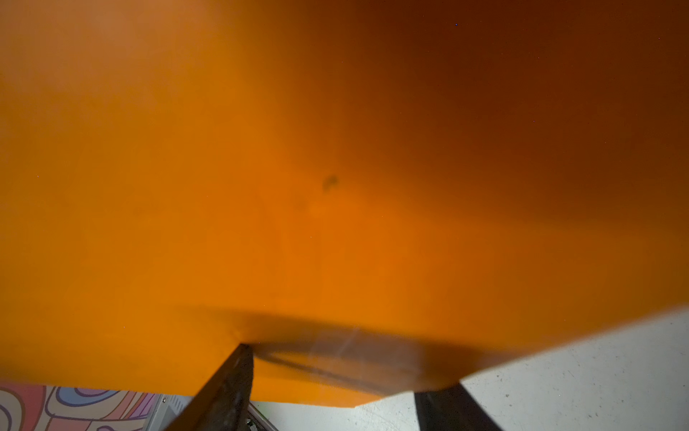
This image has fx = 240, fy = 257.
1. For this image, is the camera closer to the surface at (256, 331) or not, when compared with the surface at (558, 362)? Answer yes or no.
Yes
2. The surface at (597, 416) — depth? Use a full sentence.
The photo places the surface at (597, 416) at a depth of 26.8 centimetres.
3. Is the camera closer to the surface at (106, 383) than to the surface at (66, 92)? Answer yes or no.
No
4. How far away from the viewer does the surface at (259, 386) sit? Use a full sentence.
In this image, the depth of the surface at (259, 386) is roughly 13.7 centimetres.
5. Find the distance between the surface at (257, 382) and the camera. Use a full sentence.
The distance from the camera to the surface at (257, 382) is 13.1 centimetres.
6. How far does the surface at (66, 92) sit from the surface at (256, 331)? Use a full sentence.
Measured in 3D, the distance from the surface at (256, 331) to the surface at (66, 92) is 7.5 centimetres.
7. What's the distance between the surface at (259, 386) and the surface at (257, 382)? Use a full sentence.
distance from the surface at (259, 386) to the surface at (257, 382) is roughly 0.9 centimetres
